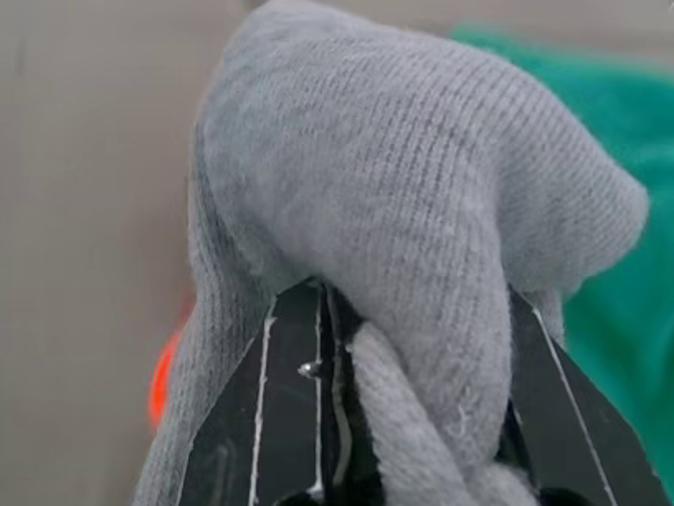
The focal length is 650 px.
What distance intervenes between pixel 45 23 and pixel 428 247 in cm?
30.2

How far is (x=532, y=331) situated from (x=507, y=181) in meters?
0.017

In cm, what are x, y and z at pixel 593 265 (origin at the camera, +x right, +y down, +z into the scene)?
(3.7, 0.2, 9.5)

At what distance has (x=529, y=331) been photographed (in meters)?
0.073

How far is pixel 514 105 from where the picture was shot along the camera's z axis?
7.6 centimetres

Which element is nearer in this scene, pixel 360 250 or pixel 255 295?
pixel 360 250

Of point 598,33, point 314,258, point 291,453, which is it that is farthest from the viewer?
point 598,33

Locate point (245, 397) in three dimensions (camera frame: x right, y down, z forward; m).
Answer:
(-0.009, 0.014, 0.065)

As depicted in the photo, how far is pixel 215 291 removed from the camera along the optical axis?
10.8cm

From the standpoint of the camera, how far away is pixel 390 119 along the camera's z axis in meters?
0.071

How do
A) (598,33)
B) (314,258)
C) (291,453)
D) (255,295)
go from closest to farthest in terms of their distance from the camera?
(291,453), (314,258), (255,295), (598,33)

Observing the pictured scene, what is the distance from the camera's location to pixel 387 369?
0.062 m

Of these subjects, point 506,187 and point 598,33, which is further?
point 598,33

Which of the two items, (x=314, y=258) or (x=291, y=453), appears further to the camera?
(x=314, y=258)

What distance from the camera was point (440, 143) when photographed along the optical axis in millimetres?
68

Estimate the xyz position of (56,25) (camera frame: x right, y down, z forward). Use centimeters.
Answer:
(-13.5, -10.9, 30.2)

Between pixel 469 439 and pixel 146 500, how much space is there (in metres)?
0.055

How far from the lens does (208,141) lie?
0.105m

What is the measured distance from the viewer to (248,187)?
3.80 inches

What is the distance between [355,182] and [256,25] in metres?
0.048

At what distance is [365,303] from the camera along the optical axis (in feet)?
0.224
